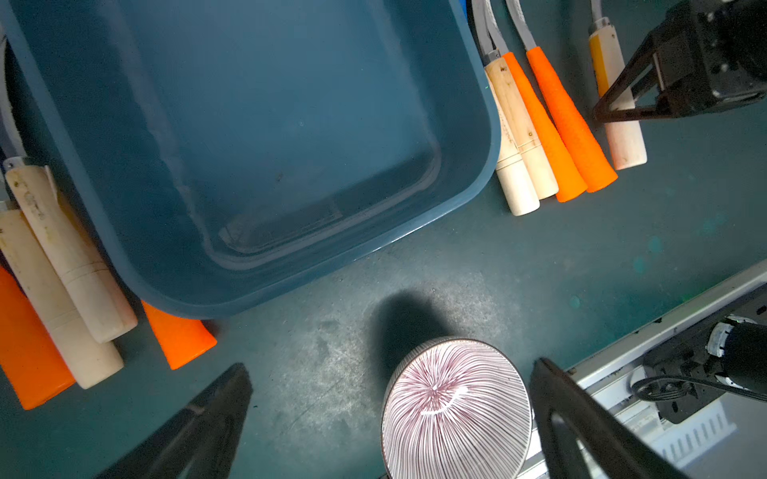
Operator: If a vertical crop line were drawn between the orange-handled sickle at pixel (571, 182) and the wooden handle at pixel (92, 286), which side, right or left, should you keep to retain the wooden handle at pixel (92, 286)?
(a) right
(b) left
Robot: b
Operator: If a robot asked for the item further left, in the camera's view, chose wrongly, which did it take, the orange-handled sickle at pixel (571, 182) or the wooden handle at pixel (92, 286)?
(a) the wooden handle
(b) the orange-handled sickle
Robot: b
